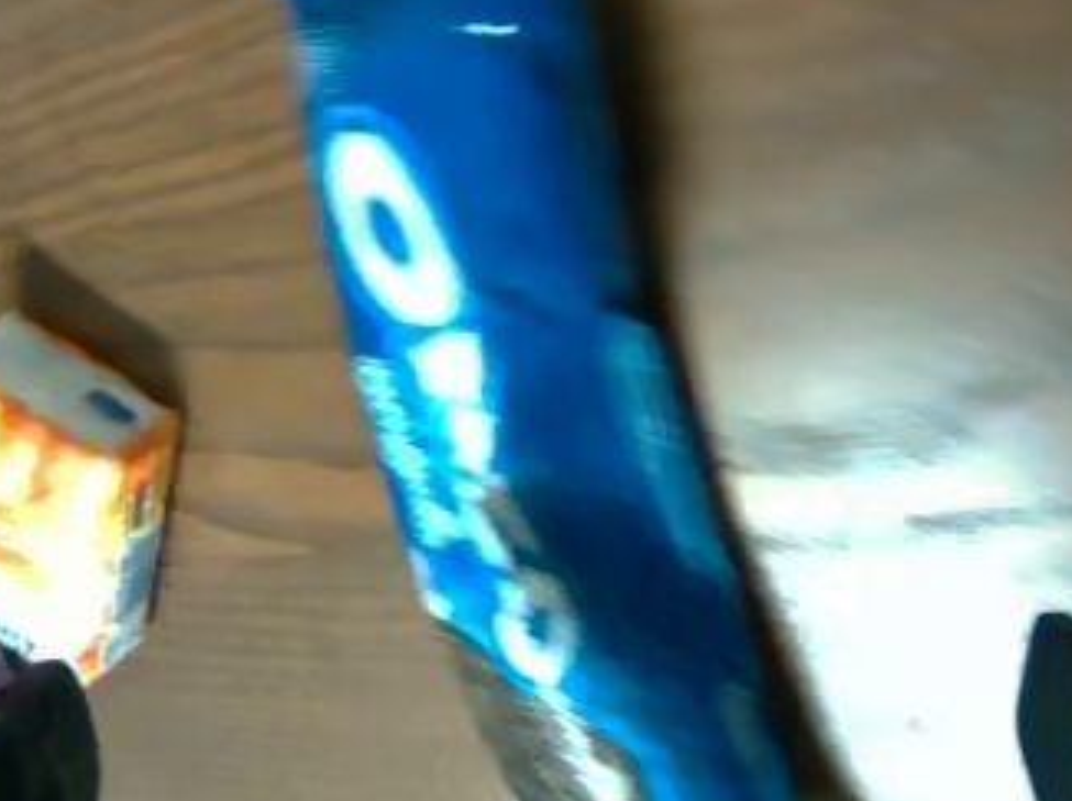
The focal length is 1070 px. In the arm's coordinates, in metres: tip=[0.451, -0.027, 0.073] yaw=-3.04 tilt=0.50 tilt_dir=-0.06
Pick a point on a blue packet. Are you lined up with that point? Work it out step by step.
Blue packet: at (545, 469)
Going straight down, the gripper lands at: (788, 399)
Offset right in the picture ≈ -0.027 m
Offset up in the picture ≈ -0.005 m
Picture right, in the arm's axes = (cos(yaw), sin(yaw)) = (cos(-3.04), sin(-3.04)) = (-0.995, -0.101)
Picture up, in the arm's axes = (-sin(yaw), cos(yaw)) = (0.101, -0.995)
Move = offset right × picture right + offset up × picture up = -0.027 × (-0.995, -0.101) + (-0.005) × (0.101, -0.995) = (0.026, 0.008) m
New position = tip + move = (0.451, -0.027) + (0.026, 0.008) = (0.477, -0.019) m
Length of the move = √(0.026² + 0.008²) = 0.027 m
Lined up (within 0.02 m)? 0.027 ≥ 0.02, so no
